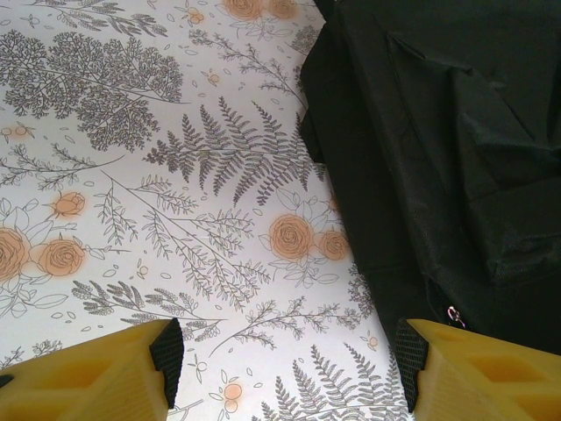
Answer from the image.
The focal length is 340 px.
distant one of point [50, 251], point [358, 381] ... Point [358, 381].
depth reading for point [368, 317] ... 30.2 cm.
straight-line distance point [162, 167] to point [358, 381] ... 24.3 cm.
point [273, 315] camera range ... 27.9 cm.
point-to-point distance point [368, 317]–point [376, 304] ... 1.9 cm.
